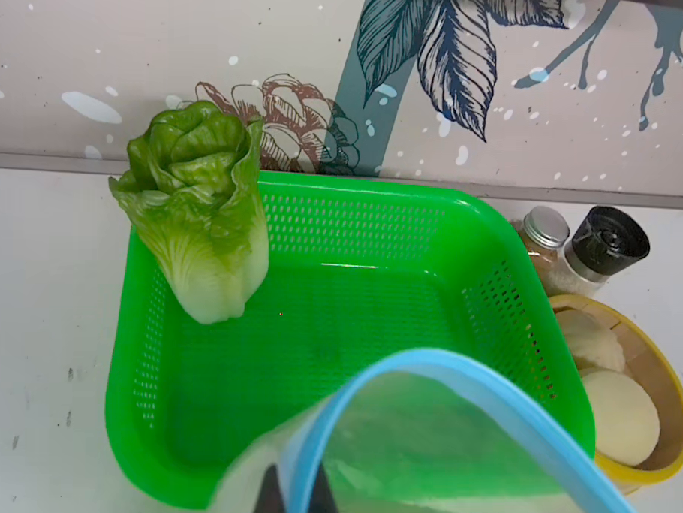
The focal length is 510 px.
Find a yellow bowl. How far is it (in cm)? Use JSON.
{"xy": [661, 466], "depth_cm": 43.1}
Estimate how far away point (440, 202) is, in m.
0.525
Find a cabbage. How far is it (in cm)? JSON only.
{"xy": [186, 191], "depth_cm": 35.7}
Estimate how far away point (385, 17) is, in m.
0.550
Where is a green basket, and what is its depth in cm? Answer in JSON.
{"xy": [401, 267], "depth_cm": 57.0}
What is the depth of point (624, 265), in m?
0.496
